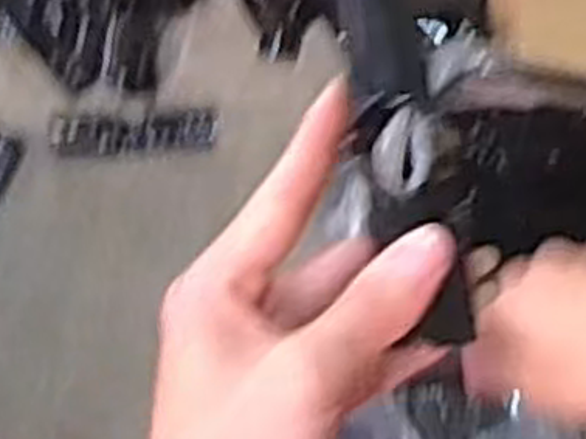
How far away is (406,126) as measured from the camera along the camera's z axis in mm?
815

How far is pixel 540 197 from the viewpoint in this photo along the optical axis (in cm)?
85.4

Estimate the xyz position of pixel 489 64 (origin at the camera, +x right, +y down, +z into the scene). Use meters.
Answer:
(0.140, -0.111, 0.845)

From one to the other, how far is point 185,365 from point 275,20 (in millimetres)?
623

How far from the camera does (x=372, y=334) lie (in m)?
0.360

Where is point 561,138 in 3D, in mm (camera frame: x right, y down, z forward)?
(195, -59, 852)

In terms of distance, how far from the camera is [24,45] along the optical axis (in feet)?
3.138

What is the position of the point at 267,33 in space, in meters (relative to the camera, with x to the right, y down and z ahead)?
(-0.020, -0.149, 0.960)

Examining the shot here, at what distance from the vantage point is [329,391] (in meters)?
0.349

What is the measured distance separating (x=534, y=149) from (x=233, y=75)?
253 mm

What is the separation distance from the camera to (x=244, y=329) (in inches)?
14.75

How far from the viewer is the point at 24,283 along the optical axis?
921 millimetres

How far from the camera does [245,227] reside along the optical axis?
1.268ft

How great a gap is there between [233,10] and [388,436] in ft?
1.259

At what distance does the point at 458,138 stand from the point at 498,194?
0.051 metres

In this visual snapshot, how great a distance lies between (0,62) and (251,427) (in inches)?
26.80

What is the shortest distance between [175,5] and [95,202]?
16.8 cm

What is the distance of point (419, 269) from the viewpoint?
36.5cm
